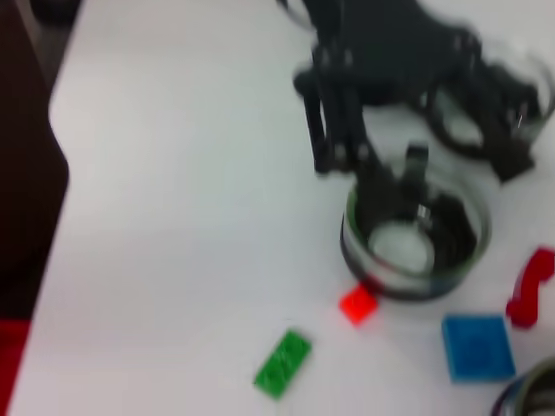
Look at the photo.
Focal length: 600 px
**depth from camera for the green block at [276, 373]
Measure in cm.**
30.5 centimetres

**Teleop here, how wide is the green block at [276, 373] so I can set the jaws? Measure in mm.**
15 millimetres

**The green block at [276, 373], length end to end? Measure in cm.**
3.2 centimetres

